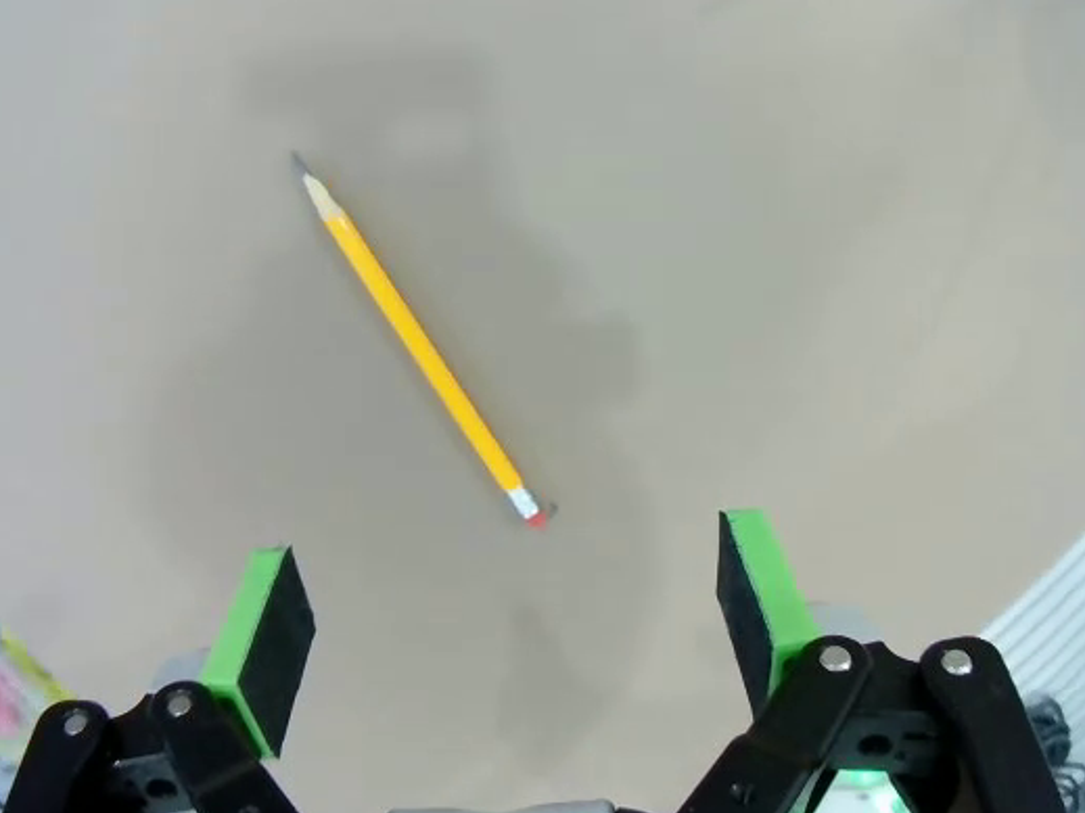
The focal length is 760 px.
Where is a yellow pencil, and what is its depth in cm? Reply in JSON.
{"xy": [335, 218], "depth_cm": 25.3}
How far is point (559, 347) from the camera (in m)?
0.274
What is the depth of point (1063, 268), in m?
0.284
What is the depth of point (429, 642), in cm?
29.9
